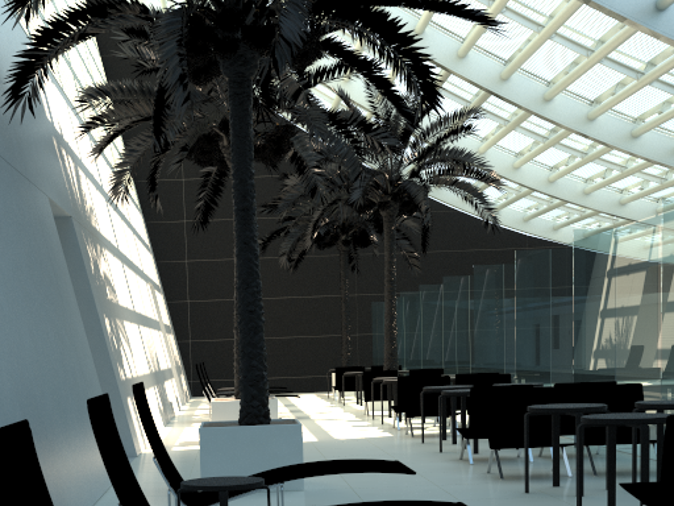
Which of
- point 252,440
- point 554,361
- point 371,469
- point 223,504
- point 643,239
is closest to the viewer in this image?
point 223,504

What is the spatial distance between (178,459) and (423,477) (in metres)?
4.15

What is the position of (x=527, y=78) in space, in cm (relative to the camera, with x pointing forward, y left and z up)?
(2439, -372, 333)

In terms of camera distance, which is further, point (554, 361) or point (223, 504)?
point (554, 361)

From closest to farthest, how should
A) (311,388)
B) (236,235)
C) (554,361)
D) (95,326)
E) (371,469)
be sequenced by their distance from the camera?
(371,469), (236,235), (95,326), (554,361), (311,388)

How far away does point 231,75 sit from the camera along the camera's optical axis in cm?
1175

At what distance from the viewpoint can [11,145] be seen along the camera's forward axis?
11.6m

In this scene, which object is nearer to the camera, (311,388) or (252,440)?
(252,440)

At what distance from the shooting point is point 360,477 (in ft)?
39.0

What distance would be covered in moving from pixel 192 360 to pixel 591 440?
2493cm

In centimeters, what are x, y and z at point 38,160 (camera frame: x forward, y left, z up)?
(1349, 344, 106)

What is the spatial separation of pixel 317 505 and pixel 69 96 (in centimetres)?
1235

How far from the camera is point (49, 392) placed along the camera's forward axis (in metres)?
9.59

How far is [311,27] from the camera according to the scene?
38.4ft

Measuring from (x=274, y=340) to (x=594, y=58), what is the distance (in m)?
17.2

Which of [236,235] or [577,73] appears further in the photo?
[577,73]

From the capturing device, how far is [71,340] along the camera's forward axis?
11.9 m

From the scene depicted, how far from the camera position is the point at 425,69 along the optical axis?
11.4 m

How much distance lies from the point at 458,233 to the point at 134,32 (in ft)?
69.4

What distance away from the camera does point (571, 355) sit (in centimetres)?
1594

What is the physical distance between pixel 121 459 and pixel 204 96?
10964 mm

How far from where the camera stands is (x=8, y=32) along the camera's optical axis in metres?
14.1

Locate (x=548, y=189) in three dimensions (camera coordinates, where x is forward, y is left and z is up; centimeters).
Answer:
(3049, -529, 150)
